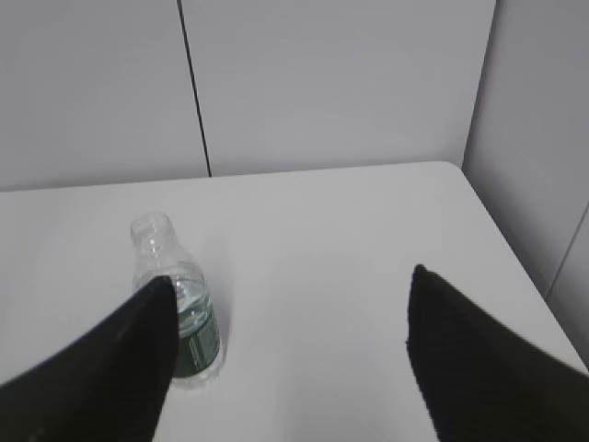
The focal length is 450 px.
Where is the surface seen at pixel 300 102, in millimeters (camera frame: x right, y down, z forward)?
(6, -144, 639)

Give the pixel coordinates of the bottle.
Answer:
(179, 314)

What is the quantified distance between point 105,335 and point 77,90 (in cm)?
60.0

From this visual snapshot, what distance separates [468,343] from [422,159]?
65.0 cm

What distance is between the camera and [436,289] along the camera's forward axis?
0.348 ft

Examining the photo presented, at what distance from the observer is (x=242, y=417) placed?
39.5cm

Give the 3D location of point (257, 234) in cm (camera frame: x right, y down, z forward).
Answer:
(-5.0, 3.8, 57.7)

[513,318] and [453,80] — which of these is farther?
[453,80]

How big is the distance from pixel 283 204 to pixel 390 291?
0.646ft

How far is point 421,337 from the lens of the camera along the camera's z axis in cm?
11.4

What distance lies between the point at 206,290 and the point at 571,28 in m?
0.439

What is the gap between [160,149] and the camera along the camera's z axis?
66.9 cm

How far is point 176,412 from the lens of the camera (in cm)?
40.0

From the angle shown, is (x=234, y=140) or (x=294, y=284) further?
(x=234, y=140)

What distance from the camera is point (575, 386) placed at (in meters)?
0.071

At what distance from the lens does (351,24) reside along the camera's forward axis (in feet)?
1.900

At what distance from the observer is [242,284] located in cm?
51.2

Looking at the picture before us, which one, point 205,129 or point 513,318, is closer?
point 513,318
